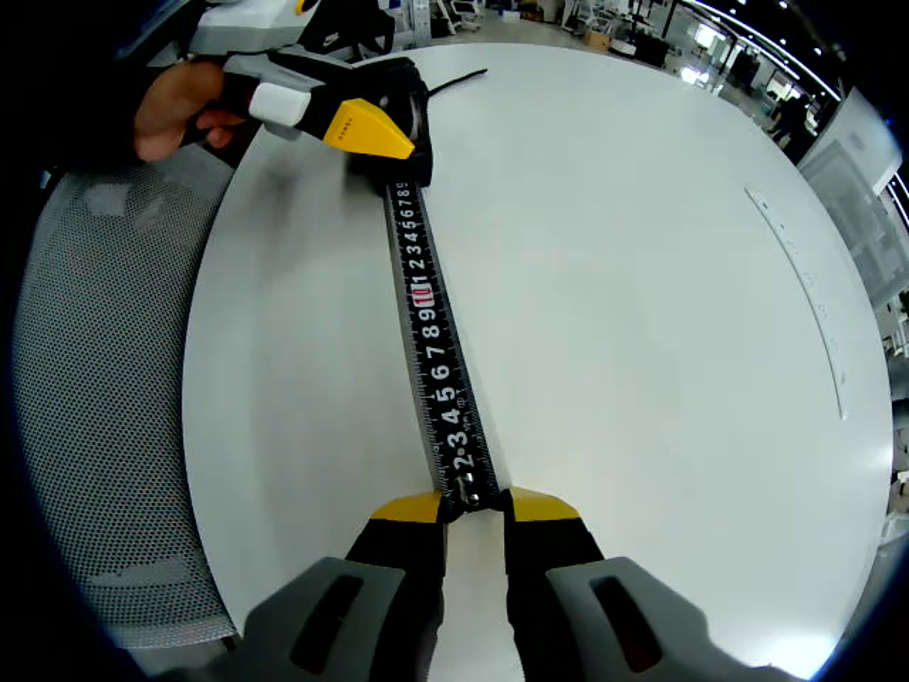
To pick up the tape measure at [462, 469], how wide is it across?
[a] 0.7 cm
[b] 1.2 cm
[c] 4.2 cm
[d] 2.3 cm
[d] 2.3 cm
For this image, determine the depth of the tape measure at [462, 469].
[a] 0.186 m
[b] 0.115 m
[b] 0.115 m
